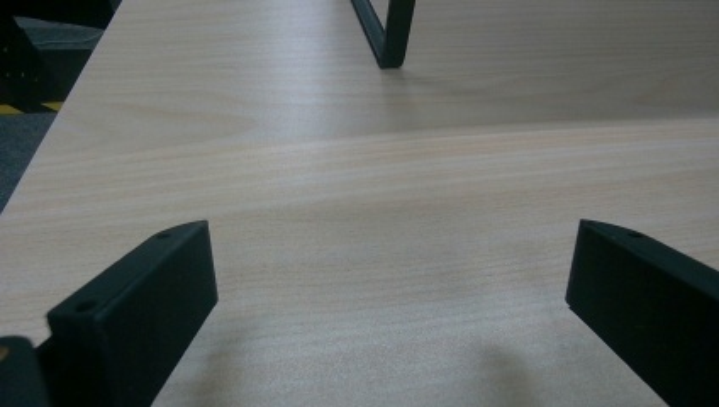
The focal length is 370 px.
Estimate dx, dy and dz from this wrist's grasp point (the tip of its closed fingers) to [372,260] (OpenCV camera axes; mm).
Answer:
(-5, 11, 9)

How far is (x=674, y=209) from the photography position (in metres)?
0.146

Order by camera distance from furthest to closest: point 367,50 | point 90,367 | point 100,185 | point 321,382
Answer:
point 367,50
point 100,185
point 321,382
point 90,367

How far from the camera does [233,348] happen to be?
10.1 centimetres

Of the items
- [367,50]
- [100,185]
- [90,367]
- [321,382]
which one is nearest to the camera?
[90,367]

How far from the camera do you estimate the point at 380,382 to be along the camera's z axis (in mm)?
98

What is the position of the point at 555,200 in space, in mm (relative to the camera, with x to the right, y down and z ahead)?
(77, -1, 145)

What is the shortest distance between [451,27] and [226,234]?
19.8cm

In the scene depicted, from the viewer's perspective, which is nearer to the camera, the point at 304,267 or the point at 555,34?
the point at 304,267

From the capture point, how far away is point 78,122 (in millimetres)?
153

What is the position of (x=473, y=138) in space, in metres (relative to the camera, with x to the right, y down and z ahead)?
(0.052, -0.030, 0.167)

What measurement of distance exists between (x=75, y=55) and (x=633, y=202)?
5.293ft

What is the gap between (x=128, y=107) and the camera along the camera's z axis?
16.2 centimetres

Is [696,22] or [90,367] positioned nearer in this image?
[90,367]

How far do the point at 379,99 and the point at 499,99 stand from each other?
6.3 centimetres

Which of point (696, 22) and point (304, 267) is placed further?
point (696, 22)

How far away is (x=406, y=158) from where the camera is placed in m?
0.155

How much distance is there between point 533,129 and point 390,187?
81 mm

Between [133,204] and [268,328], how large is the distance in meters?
0.069

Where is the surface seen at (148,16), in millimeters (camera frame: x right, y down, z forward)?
(-125, -111, 216)

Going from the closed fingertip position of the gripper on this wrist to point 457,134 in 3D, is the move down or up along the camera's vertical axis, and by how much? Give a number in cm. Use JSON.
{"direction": "up", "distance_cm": 3.9}

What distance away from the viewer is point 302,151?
15.3 cm

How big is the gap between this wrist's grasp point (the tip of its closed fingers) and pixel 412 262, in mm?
17

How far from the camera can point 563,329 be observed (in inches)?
4.37

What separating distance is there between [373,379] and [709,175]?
0.174 m

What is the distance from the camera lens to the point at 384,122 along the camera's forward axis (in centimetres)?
16.8

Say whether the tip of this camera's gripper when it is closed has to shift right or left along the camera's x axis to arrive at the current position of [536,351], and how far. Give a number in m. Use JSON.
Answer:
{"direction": "right", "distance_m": 0.042}
